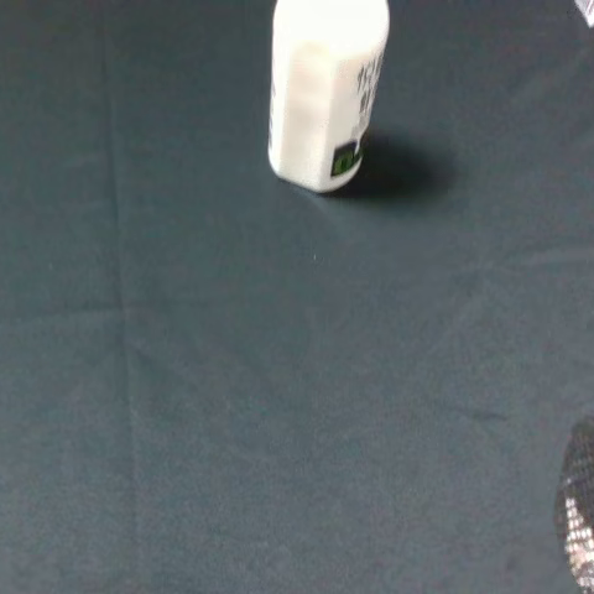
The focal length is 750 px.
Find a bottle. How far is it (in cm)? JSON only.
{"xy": [329, 42], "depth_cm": 36.1}
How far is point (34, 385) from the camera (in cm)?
39.0
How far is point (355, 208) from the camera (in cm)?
44.3
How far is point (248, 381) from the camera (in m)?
0.390
